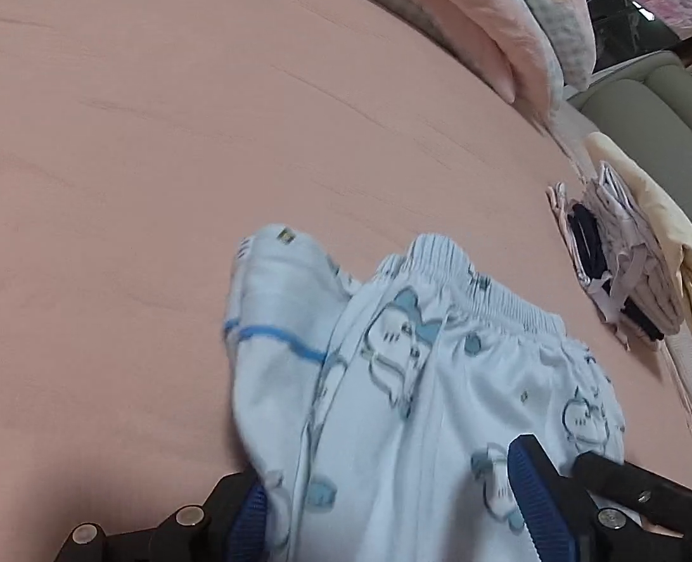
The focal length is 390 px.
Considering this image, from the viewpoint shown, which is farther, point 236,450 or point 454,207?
point 454,207

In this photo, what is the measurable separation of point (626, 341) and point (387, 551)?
39.1 cm

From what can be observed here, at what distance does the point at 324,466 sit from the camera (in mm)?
105

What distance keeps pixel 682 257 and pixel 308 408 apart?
1.155 ft

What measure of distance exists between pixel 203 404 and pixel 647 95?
5.440 ft

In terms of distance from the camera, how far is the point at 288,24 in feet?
1.014

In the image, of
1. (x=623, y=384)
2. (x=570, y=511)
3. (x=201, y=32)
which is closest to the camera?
(x=570, y=511)

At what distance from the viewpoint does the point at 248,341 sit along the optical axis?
0.403 feet

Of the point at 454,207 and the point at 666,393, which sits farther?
the point at 666,393

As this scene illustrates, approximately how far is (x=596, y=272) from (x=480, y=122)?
0.234 m

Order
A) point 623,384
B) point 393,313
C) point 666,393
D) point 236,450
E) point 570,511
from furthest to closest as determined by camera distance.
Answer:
point 666,393
point 623,384
point 393,313
point 236,450
point 570,511

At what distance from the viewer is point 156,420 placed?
100 millimetres

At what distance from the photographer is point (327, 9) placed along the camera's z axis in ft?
1.310

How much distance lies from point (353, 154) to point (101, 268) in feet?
0.536

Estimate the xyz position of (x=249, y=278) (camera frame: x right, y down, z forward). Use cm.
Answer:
(-3.5, -0.1, 13.7)

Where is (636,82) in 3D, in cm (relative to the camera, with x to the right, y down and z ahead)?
(108.5, -84.8, 107.8)

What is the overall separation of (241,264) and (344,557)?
106mm

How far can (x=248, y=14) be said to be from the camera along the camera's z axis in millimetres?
280

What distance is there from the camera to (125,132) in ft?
0.488

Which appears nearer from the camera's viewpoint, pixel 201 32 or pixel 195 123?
pixel 195 123

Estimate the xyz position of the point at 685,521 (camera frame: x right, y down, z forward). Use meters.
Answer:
(0.146, 0.102, 0.096)

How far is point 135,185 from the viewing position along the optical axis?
139 mm

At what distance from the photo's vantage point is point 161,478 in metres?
0.091
